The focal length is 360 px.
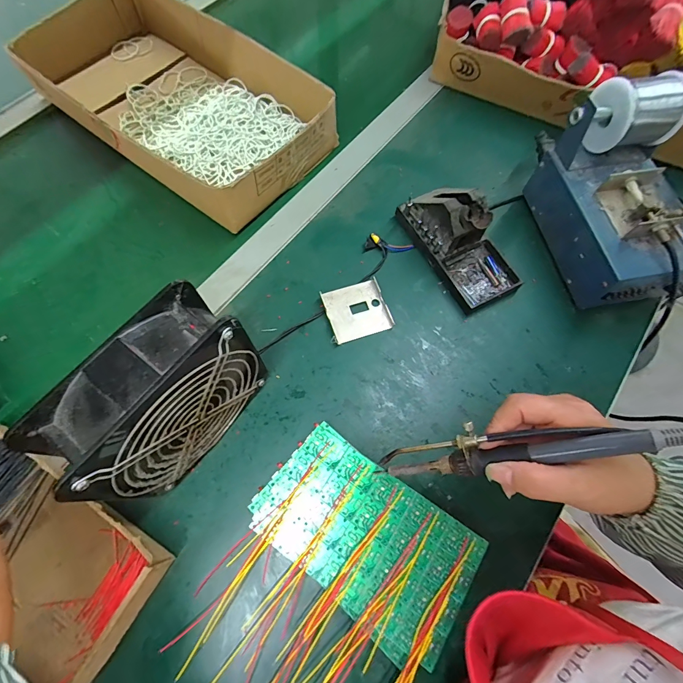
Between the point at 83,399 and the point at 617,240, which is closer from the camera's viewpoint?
the point at 83,399

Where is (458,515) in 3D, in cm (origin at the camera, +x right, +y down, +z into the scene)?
(11.1, 16.5, 33.7)

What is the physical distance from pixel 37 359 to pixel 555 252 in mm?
617

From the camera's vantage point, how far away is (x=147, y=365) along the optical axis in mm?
229

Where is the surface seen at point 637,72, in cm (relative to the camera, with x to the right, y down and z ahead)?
(47.0, -42.8, 57.5)

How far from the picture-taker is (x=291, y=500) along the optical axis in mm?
312

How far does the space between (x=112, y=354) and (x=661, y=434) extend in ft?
1.106

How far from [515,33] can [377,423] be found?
1.873 feet

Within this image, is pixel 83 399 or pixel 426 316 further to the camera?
pixel 426 316

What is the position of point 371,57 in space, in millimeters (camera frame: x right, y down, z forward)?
(51, -480, 612)

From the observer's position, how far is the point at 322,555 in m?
0.297

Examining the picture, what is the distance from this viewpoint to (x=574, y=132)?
41.5 centimetres

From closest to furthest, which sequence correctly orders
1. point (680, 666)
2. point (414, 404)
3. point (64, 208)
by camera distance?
point (680, 666), point (414, 404), point (64, 208)

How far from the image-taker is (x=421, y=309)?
41.9cm

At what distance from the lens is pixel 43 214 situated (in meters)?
0.482

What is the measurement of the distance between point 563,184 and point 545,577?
0.438 metres

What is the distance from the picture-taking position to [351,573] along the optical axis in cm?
29.3

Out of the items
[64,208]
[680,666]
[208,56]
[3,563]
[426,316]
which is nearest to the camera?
[680,666]

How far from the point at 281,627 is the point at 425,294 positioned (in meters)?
0.357

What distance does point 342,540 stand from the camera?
30.2 centimetres

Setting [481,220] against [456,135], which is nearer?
[481,220]

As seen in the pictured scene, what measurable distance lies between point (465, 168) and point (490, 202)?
0.199 feet

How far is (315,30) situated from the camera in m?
0.664
